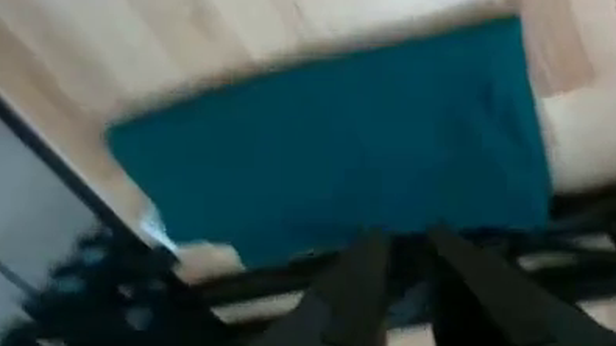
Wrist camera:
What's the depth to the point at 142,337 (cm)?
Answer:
43.0 cm
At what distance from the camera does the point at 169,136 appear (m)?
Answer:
0.312 m
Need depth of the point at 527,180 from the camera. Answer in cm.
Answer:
26.6 cm
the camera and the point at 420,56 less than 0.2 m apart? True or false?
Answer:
false
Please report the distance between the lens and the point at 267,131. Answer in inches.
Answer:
11.8 in
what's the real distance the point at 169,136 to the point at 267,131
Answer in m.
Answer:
0.060 m
